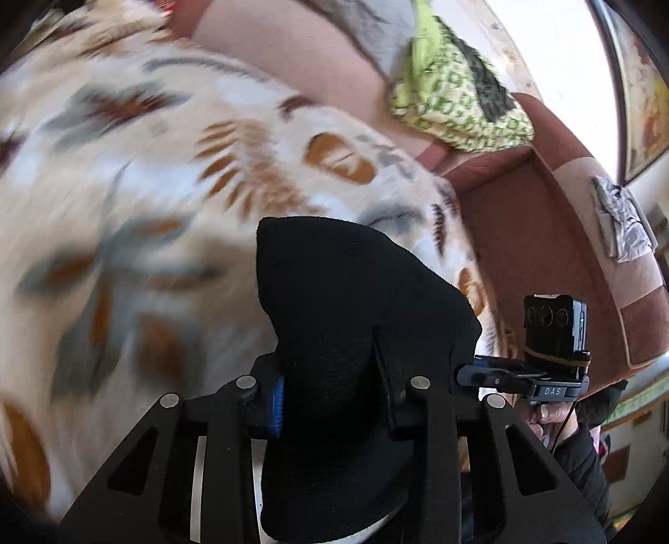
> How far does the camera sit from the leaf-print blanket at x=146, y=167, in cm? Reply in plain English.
In camera coordinates, the leaf-print blanket at x=146, y=167 has a depth of 15 centimetres.
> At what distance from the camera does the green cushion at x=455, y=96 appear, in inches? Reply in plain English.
The green cushion at x=455, y=96 lies at roughly 16 inches from the camera.
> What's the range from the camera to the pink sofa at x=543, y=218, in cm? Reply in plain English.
The z-distance from the camera to the pink sofa at x=543, y=218 is 54 centimetres.
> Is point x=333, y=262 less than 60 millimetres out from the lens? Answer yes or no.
no
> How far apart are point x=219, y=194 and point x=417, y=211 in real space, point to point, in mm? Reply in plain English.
distance from point x=219, y=194 to point x=417, y=211 is roughly 349 millimetres
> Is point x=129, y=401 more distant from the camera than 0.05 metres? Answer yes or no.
yes
